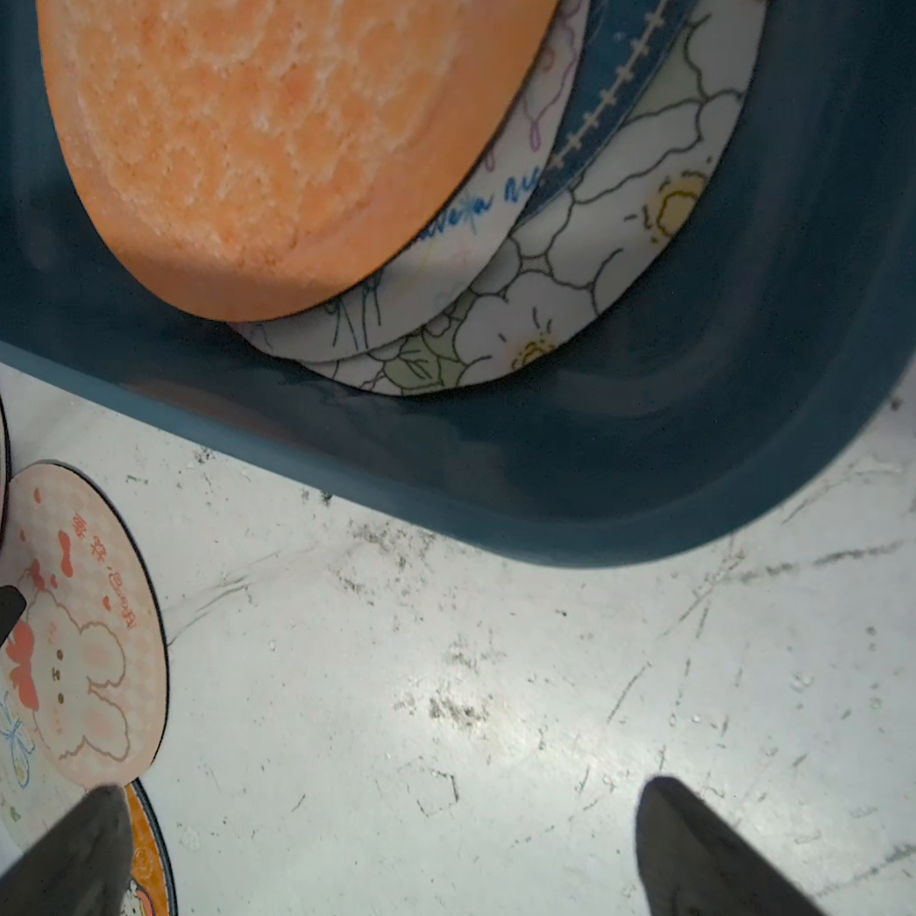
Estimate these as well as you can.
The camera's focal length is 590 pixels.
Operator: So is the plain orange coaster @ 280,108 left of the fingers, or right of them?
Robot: left
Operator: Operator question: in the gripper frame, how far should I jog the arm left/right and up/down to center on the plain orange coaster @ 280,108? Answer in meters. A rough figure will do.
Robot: 0.03 m to the left and 0.10 m up
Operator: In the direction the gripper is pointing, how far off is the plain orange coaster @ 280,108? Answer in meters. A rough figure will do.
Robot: 0.14 m
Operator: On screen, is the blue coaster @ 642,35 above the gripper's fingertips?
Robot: yes
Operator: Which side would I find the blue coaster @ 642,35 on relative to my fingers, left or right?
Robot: right
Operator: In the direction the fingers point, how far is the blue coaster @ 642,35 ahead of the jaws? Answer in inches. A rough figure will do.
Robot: 4 in
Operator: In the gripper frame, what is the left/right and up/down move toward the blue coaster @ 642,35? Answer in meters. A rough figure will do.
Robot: 0.06 m to the right and 0.11 m up
